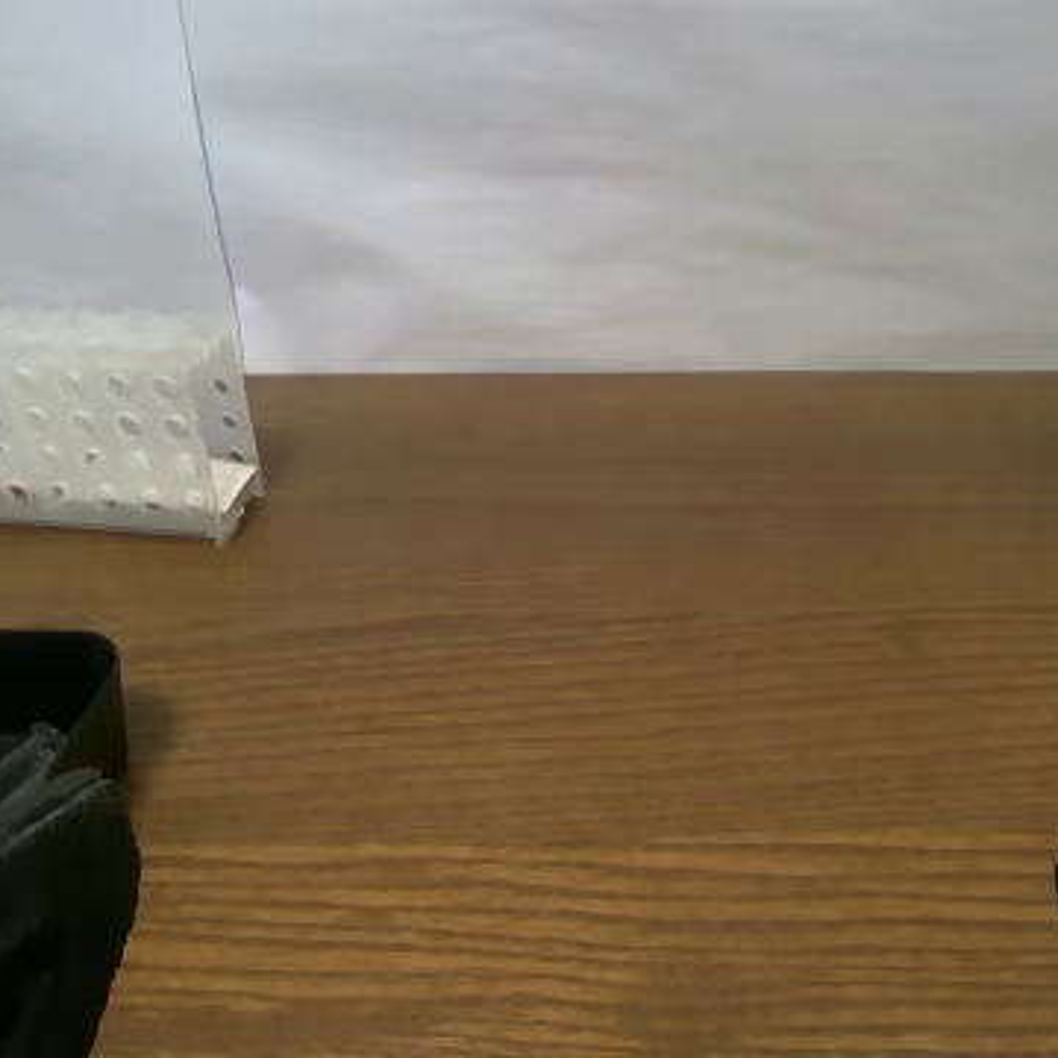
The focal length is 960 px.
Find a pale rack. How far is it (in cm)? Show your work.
Location: (48, 415)
Opposite edges: (30, 521), (43, 310)
Span in the image = sqrt((43 - 30)^2 + (521 - 310)^2) = 211 px
Actual span ≈ 10.2 cm
Depth = focal length * actual span / span in the image = 960 * 10.2 / 211 = 46.4 cm
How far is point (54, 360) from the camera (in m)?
0.421
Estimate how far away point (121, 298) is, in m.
0.595
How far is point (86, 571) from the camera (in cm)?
43.5
